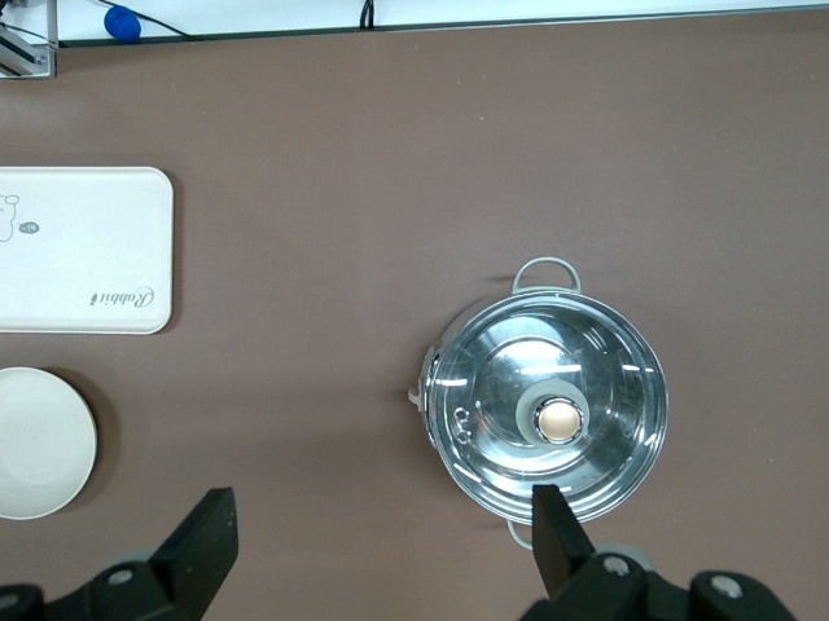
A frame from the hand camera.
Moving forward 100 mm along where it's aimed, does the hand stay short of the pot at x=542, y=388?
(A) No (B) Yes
B
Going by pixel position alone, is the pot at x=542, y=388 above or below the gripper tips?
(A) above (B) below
A
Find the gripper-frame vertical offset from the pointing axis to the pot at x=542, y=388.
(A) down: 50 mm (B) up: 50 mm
A
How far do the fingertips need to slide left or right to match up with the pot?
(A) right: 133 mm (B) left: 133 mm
A
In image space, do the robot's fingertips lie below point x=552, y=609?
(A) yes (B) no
B
